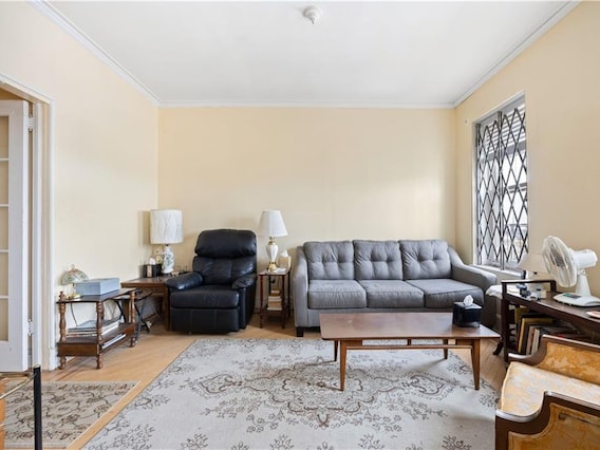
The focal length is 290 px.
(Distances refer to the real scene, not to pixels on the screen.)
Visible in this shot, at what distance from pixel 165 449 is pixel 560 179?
3.26 meters

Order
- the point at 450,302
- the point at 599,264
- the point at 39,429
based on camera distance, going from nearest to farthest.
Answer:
the point at 39,429
the point at 599,264
the point at 450,302

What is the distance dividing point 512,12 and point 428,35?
2.01ft

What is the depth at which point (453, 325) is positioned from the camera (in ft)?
6.83

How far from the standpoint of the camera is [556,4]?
2.14m

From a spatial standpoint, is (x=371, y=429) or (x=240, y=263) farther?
(x=240, y=263)

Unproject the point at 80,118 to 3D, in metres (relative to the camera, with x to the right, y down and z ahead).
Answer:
(-1.95, -0.95, 2.69)

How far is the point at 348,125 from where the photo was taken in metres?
3.95

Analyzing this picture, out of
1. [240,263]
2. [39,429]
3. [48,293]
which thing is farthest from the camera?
[240,263]

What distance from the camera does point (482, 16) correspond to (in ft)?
7.40

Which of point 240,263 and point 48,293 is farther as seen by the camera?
point 240,263

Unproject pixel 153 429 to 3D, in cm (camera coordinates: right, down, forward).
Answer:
(-81, 113, 166)

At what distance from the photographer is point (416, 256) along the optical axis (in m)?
3.64

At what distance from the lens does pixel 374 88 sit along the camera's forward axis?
3.49 metres

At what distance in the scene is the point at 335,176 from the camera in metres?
3.95

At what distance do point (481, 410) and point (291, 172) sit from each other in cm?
313

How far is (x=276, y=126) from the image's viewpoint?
3959mm

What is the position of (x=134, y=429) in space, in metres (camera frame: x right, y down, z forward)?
(-0.91, 1.13, 1.67)

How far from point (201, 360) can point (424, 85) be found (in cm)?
373

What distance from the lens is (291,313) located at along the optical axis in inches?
147

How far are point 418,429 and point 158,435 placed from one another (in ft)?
4.64

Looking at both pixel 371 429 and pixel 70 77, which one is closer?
pixel 371 429

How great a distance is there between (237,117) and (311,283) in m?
2.41
